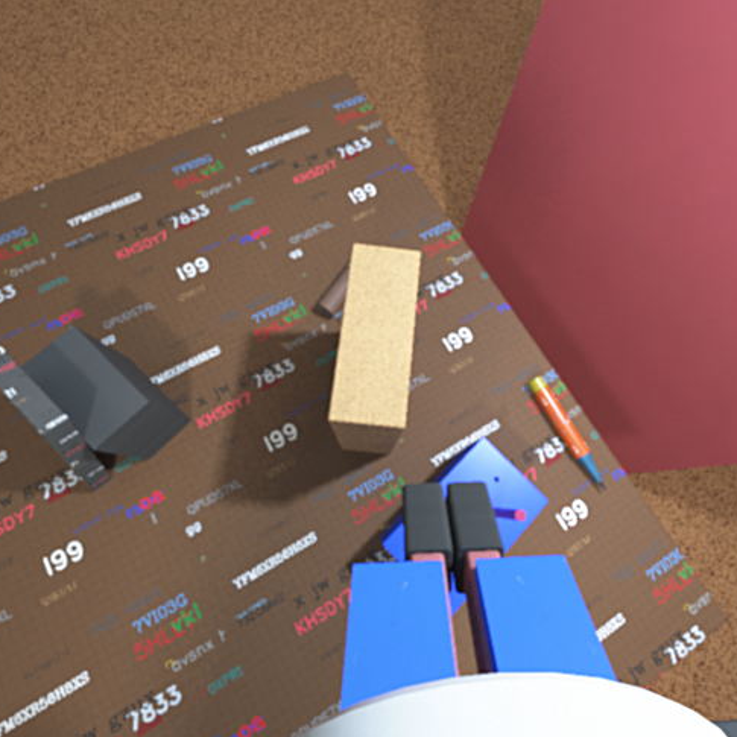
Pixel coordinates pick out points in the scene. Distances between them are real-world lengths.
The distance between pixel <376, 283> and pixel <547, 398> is 23.8 cm.
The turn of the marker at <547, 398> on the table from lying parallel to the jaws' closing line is 63°.
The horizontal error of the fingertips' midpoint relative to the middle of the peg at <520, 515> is 8.5 cm.
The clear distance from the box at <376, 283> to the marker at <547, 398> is 13.3 cm.
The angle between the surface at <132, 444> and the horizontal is 90°.
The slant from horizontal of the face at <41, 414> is 20°.
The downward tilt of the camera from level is 74°.
